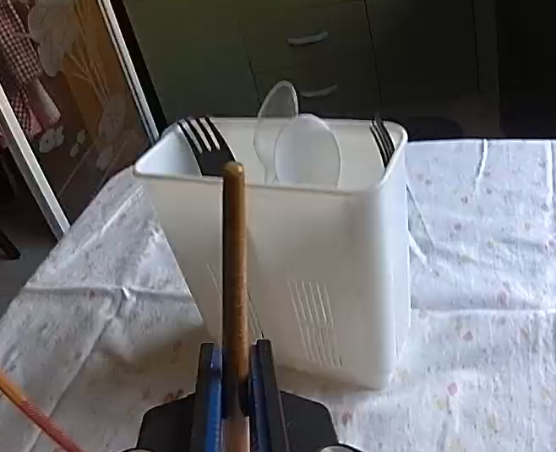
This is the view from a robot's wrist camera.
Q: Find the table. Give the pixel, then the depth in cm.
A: (527,339), 31.4 cm
